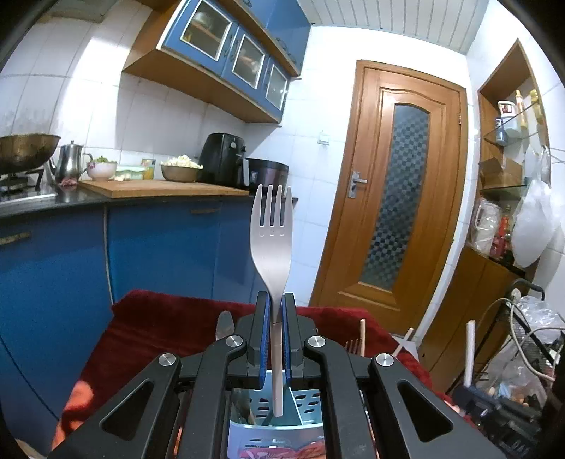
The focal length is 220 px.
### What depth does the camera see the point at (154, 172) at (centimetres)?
95.8 centimetres

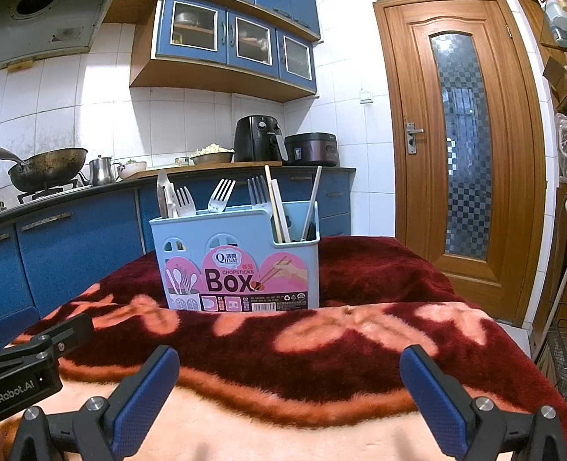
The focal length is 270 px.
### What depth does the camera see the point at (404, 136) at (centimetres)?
131.9 centimetres

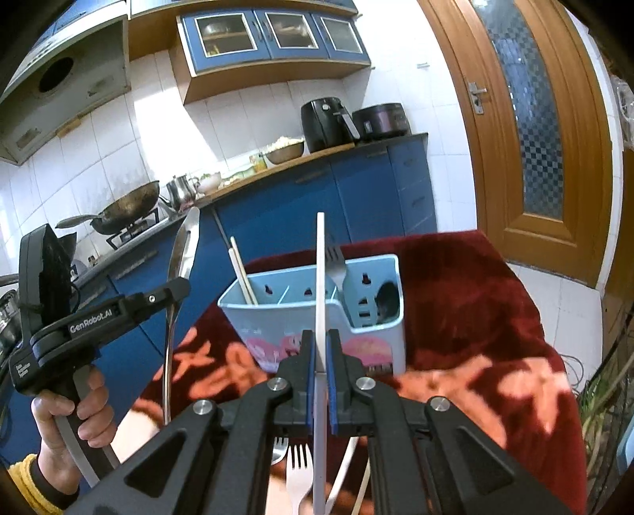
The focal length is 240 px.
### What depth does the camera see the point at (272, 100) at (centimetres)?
110.7 centimetres

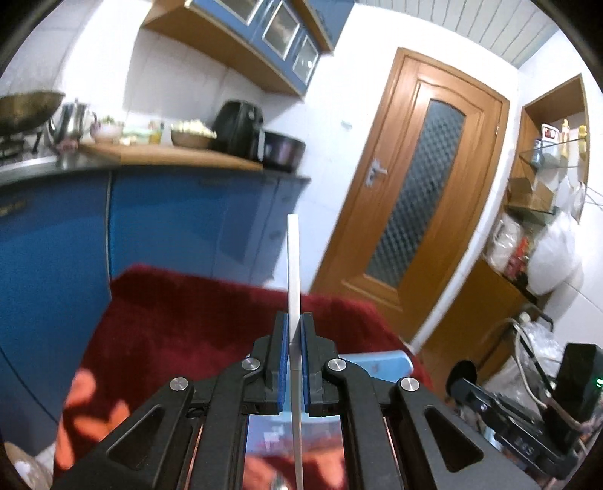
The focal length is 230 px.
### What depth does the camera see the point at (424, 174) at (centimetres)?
120.4 centimetres

